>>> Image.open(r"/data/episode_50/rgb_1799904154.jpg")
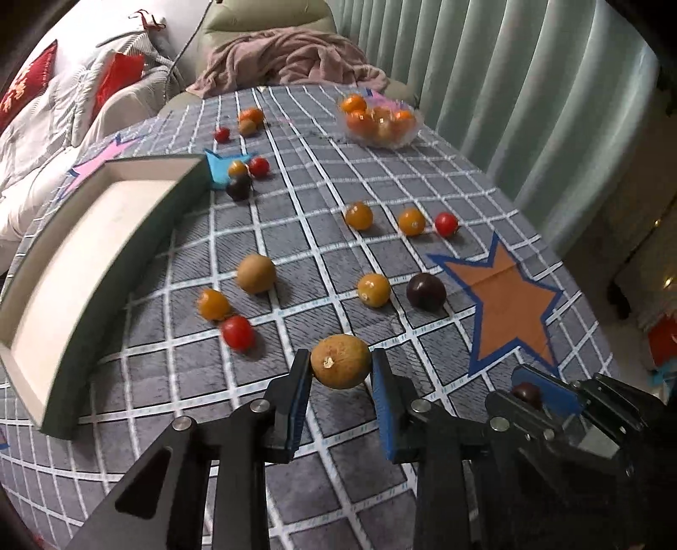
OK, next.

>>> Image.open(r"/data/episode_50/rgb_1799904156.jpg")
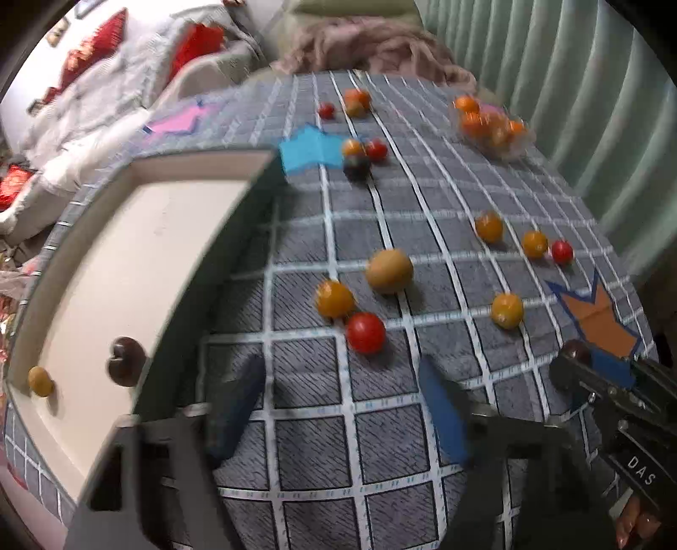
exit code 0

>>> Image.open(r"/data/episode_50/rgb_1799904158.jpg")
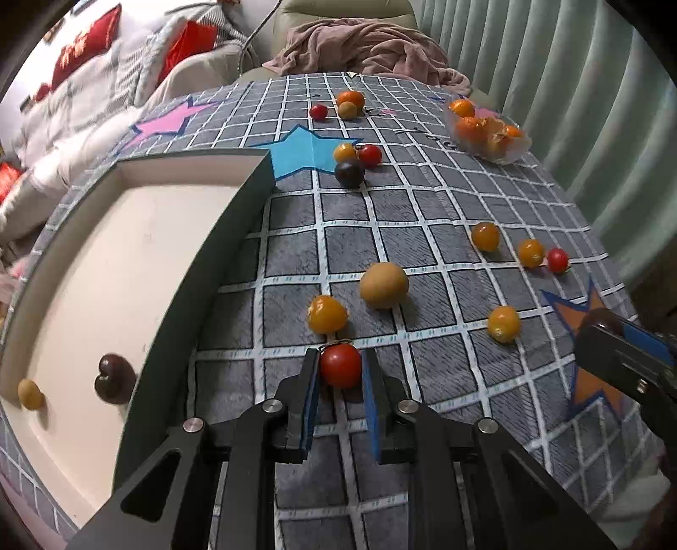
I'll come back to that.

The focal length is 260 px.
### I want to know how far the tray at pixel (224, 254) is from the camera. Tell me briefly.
About 14.6 cm.

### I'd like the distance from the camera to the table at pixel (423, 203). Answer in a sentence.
The camera is 20.1 cm from the table at pixel (423, 203).

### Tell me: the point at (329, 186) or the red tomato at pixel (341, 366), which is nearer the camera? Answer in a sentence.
The red tomato at pixel (341, 366) is closest.

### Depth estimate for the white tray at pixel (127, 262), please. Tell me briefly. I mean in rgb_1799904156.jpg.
Close to 16.0 cm.

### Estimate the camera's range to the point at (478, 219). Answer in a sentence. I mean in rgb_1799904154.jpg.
I'd say 25.1 cm.

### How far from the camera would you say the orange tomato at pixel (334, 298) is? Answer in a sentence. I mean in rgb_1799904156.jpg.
It's roughly 13.4 cm from the lens.

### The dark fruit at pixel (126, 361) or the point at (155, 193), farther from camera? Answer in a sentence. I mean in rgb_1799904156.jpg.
The point at (155, 193) is deeper.

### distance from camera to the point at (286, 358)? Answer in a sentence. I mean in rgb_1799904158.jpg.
I'd say 13.0 cm.

